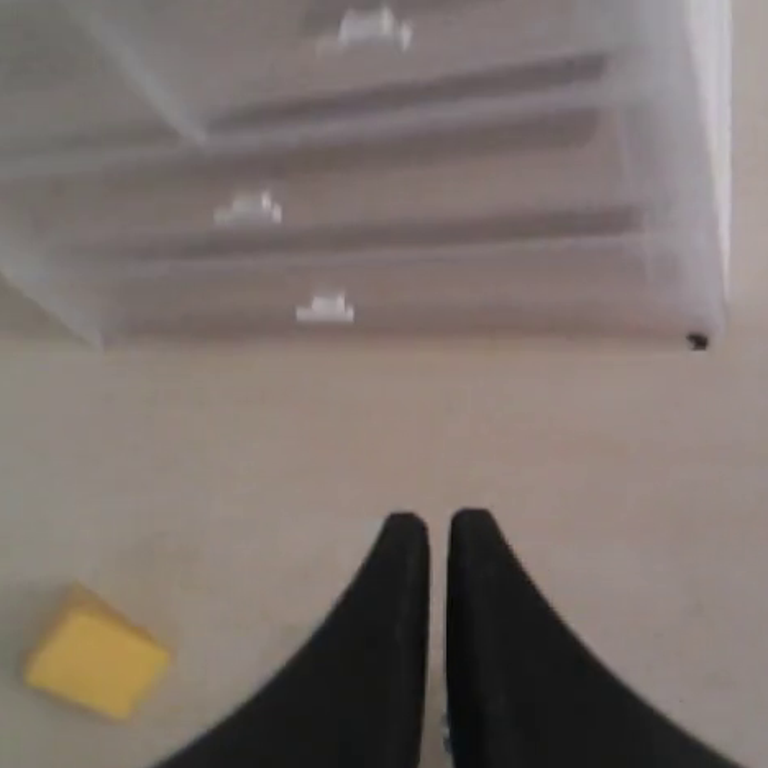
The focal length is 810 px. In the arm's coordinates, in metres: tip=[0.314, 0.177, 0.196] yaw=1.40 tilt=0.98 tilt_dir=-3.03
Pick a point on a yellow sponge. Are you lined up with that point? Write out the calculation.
Yellow sponge: at (94, 658)
Going straight down, the gripper lands at: (654, 741)
Gap right in the image ~ -0.213 m
Gap up in the image ~ 0.035 m
Image right, in the arm's axes = (cos(yaw), sin(yaw)) = (cos(1.40), sin(1.40)) = (0.170, 0.985)
Image up, in the arm's axes = (-sin(yaw), cos(yaw)) = (-0.985, 0.170)
Move = gap right * image right + gap up * image up = -0.213 * (0.170, 0.985) + 0.035 * (-0.985, 0.170) = (-0.071, -0.204) m
Target = tip + move = (0.314, 0.177) + (-0.071, -0.204) = (0.243, -0.027) m
Length of the move = sqrt((-0.071)**2 + (-0.204)**2) = 0.216 m
Lined up (within 0.02 m)? 0.216 >= 0.02, so no
